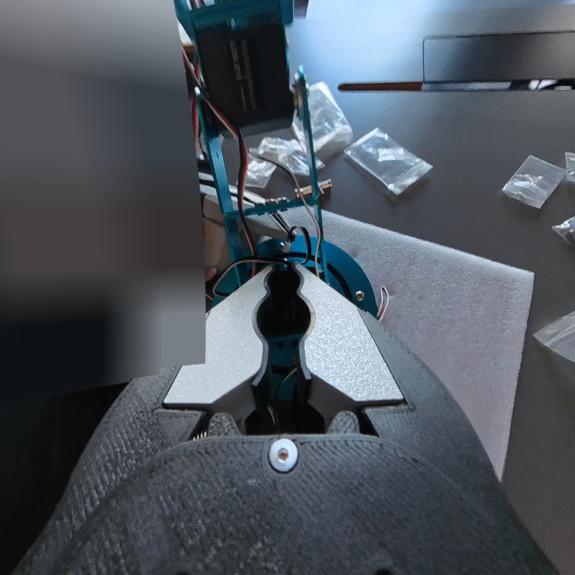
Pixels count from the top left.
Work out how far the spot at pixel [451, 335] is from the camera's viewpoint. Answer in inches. 9.0
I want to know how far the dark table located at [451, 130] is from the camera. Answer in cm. 30.5
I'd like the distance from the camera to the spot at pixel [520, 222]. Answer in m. 0.258
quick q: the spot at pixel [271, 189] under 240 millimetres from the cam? nope
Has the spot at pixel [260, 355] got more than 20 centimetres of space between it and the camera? nope
